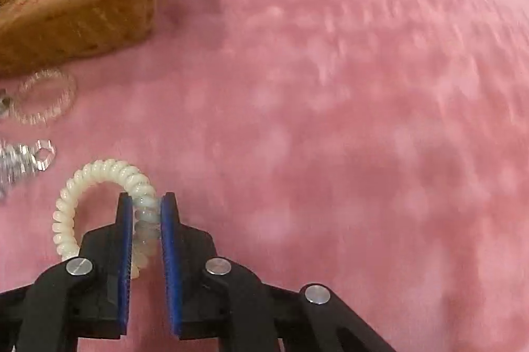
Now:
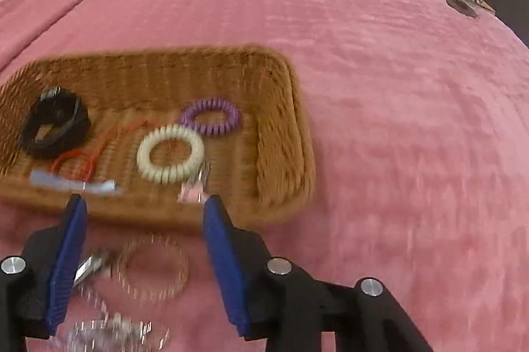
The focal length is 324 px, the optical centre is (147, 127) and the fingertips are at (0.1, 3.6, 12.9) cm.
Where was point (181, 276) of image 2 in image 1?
[69, 94]
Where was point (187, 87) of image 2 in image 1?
out of view
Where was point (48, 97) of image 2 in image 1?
out of view
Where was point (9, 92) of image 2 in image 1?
out of view
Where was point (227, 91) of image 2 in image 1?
out of view
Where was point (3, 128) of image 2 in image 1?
out of view
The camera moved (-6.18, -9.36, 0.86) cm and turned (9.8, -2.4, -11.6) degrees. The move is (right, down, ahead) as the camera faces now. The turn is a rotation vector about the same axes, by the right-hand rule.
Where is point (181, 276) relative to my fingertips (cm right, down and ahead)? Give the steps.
In image 1: (69, 94)
Lens distortion: too large to triangulate
Depth by eye ≈ 19.7 cm
Right of the camera ≈ 2.3 cm
Down from the camera ≈ 9.9 cm
Offset = (right, down, depth) - fingertips = (2.3, 9.9, 19.7) - (0.1, 3.6, 12.9) = (2.2, 6.3, 6.8) cm
Between the fingers? no
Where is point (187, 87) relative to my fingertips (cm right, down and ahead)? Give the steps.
In image 1: out of view, so can't triangulate
Depth by eye ≈ 31.4 cm
Right of the camera = (x - centre x) * depth / focal length = (187 - 147) * 31.4 / 324 = 3.9 cm
Down from the camera = (y - centre y) * depth / focal length = (87 - 127) * 31.4 / 324 = -3.9 cm
Offset = (right, down, depth) - fingertips = (3.9, -3.9, 31.4) - (0.1, 3.6, 12.9) = (3.8, -7.5, 18.5) cm
Between the fingers? no
